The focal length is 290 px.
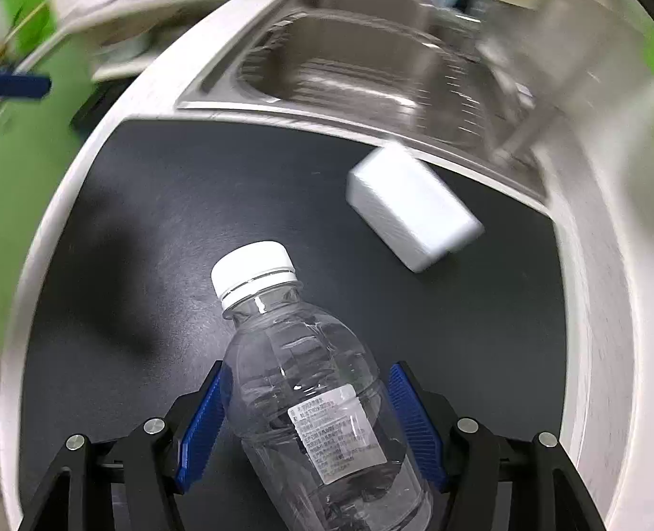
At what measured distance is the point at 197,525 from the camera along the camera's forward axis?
0.365 feet

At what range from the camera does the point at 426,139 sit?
0.812 ft

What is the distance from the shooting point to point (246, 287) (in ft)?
0.344

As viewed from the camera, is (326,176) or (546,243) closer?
(326,176)

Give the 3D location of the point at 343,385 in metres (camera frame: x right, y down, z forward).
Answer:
(0.006, 0.038, 0.087)

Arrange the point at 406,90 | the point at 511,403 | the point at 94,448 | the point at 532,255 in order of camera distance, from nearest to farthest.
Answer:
the point at 94,448 < the point at 511,403 < the point at 532,255 < the point at 406,90

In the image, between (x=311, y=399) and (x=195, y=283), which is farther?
(x=195, y=283)

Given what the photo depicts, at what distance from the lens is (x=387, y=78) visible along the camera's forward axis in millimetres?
466

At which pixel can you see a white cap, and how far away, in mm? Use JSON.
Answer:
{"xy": [253, 269], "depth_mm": 107}

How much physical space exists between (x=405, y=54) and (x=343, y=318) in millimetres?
501

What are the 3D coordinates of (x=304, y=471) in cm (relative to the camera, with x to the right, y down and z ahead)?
(-0.7, 6.7, 7.9)

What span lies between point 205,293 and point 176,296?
0.065ft

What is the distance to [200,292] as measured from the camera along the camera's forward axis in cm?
16.7

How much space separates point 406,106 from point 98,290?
1.791ft

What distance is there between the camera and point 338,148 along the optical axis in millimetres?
225

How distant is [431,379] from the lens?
16.9 centimetres

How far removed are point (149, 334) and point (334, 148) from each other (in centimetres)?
19.2

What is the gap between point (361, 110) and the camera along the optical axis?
0.477 metres
